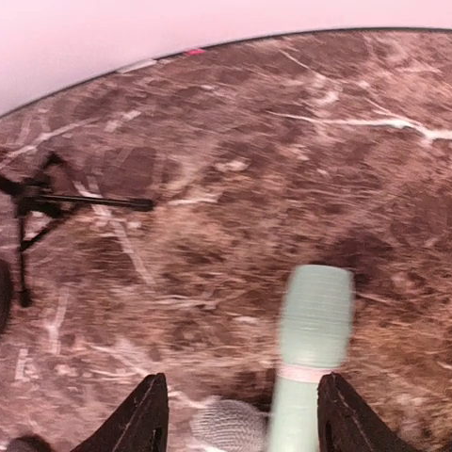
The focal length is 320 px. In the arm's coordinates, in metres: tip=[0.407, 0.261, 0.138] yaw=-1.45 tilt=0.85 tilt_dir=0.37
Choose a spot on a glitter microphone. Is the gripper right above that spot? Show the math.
Glitter microphone: at (316, 319)
Spot straight below the gripper: (285, 369)
Gap right in the image ≈ 0.021 m
Gap up in the image ≈ 0.030 m
Image right, in the arm's axes = (cos(yaw), sin(yaw)) = (cos(-1.45), sin(-1.45)) = (0.121, -0.993)
Image up, in the arm's axes = (-sin(yaw), cos(yaw)) = (0.993, 0.121)
Move = gap right × image right + gap up × image up = 0.021 × (0.121, -0.993) + 0.030 × (0.993, 0.121) = (0.032, -0.017) m
Goal = tip + move = (0.407, 0.261) + (0.032, -0.017) = (0.439, 0.244) m
Distance to move = √(0.032² + (-0.017)²) = 0.036 m
Lined up (within 0.02 m)? 0.036 ≥ 0.02, so no
